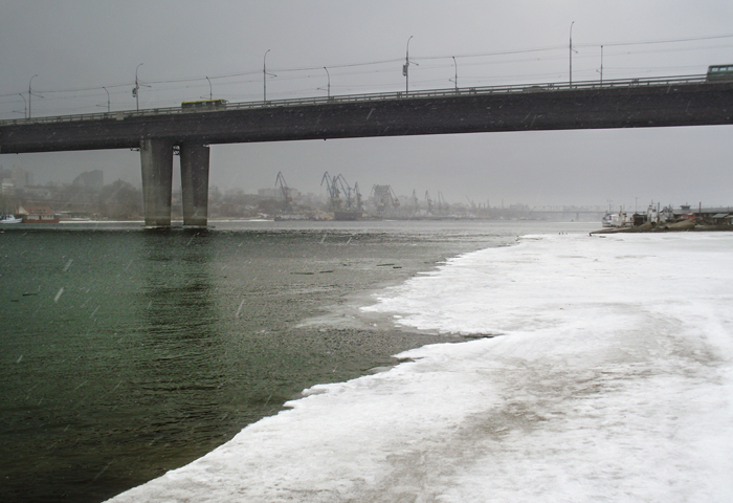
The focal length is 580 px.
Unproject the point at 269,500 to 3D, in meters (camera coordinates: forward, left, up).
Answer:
(4.15, 0.70, -1.79)

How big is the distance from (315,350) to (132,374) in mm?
2923

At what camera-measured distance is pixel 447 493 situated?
418 centimetres

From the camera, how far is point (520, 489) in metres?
4.19

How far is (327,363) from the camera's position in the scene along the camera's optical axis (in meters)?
8.88

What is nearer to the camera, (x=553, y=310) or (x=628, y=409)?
(x=628, y=409)

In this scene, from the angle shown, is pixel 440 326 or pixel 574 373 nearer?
pixel 574 373

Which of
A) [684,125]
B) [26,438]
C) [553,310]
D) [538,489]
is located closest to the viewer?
[538,489]

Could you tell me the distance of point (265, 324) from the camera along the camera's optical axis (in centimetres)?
1259

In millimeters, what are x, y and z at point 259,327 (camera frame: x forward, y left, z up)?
(12211, 2275, -1609)

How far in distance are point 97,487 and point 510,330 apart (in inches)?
304

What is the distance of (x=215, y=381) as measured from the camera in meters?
7.95

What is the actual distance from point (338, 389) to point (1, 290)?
54.1 ft

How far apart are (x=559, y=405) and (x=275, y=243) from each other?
1932 inches

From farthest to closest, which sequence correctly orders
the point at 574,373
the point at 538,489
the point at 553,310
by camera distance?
the point at 553,310, the point at 574,373, the point at 538,489

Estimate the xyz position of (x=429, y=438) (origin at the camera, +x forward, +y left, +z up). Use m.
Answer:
(5.34, -0.59, -1.73)

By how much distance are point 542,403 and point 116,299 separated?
47.1 feet

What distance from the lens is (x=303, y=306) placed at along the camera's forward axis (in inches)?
596

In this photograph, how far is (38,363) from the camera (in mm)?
9070

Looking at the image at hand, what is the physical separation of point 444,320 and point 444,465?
7355 mm

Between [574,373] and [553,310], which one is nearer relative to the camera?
[574,373]

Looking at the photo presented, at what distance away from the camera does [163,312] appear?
47.8ft

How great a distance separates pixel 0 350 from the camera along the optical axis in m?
9.97
